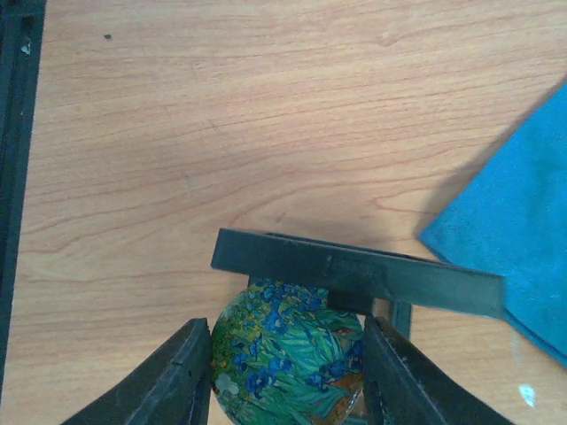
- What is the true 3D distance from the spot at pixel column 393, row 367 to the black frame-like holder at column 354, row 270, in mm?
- 21 mm.
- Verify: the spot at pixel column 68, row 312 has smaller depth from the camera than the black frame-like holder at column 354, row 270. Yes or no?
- No.
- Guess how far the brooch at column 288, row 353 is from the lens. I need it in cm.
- 8.2 cm.
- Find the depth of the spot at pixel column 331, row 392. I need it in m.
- 0.082 m.
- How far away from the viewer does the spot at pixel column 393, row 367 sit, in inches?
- 2.6 in.
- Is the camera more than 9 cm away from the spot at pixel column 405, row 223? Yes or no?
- Yes.
